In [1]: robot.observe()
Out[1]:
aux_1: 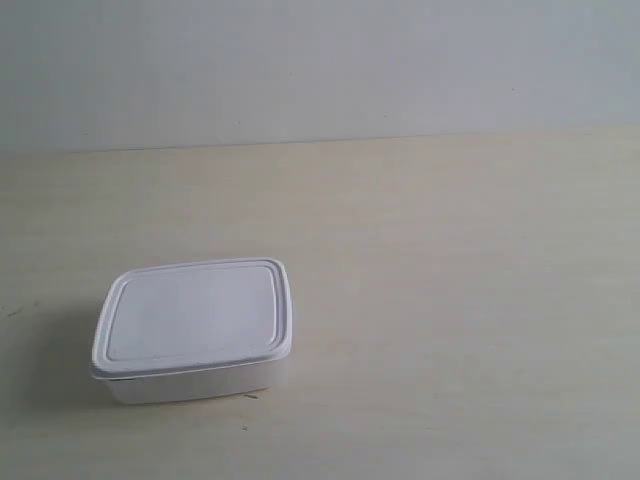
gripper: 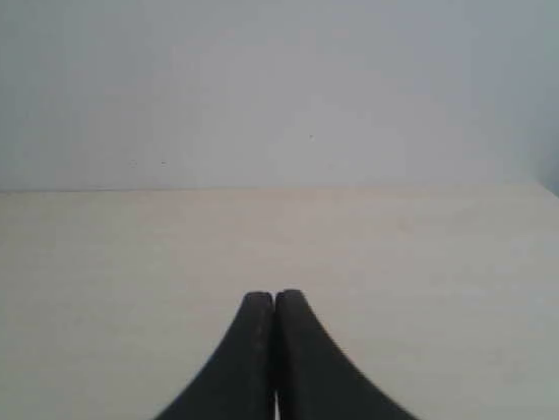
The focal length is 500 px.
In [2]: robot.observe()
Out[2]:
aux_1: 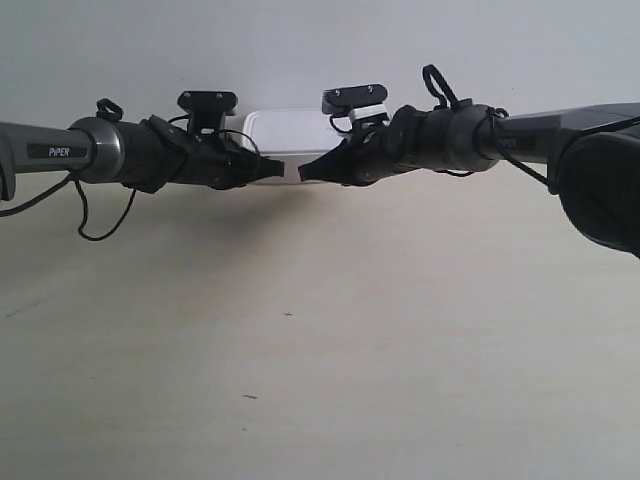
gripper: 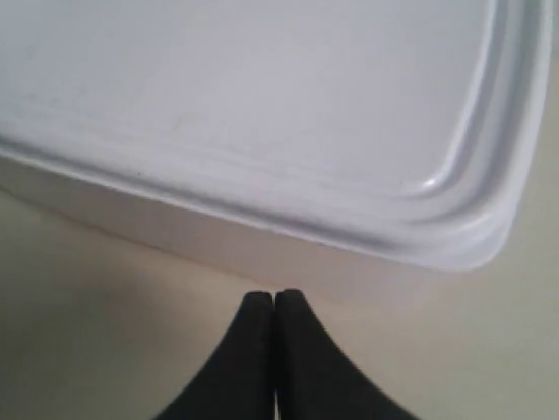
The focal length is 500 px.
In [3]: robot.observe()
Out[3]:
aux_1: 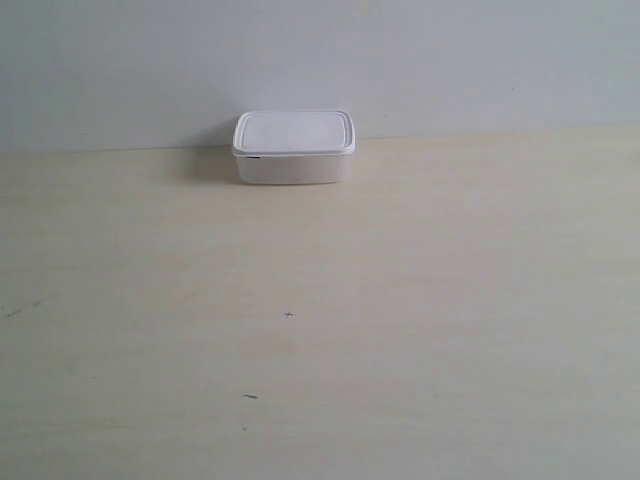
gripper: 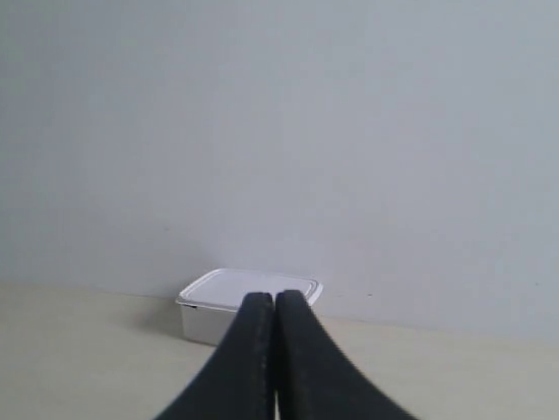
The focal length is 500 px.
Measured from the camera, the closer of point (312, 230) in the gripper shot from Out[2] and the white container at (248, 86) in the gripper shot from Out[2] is point (312, 230) in the gripper shot from Out[2].
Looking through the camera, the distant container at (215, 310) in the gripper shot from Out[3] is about 27 in away.
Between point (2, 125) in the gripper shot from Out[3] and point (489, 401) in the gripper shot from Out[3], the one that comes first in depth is point (489, 401) in the gripper shot from Out[3].
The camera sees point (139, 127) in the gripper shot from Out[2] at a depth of 5 in.
